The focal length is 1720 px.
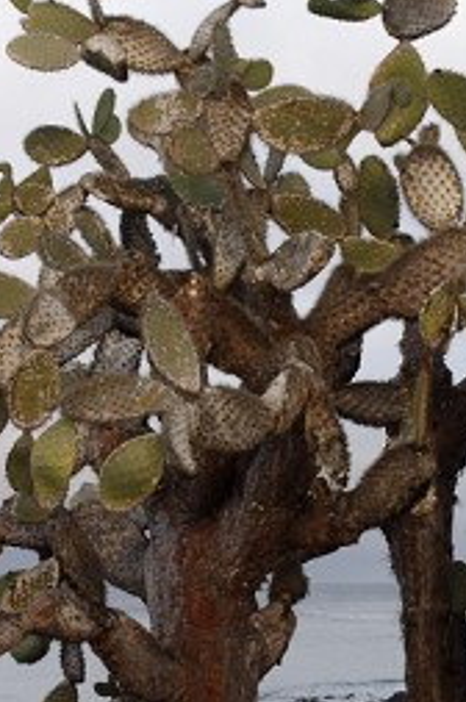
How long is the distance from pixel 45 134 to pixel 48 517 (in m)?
1.58

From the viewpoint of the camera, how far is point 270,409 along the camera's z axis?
5.82 metres

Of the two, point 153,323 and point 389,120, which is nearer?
point 153,323

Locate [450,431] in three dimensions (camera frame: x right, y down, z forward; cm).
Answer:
(90, 33, 711)

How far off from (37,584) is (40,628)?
16 cm

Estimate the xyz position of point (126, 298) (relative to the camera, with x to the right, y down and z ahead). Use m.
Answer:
(-0.39, -0.19, 6.41)

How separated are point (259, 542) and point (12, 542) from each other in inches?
39.8

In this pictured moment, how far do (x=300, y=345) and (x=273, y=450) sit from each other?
0.46 m

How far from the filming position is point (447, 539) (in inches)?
279

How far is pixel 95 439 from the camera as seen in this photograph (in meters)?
6.79

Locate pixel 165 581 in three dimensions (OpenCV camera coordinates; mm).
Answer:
(-253, 848, 6322)

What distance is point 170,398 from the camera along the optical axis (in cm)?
584

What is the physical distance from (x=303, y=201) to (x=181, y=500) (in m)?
1.24

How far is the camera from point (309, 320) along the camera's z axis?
672 centimetres

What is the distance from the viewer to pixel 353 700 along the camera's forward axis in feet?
166

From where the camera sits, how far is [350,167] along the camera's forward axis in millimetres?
6879

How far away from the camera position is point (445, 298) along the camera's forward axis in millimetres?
6189

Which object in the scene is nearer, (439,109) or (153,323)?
(153,323)

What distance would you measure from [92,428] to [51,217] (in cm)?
89

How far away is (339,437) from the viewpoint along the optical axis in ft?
20.3
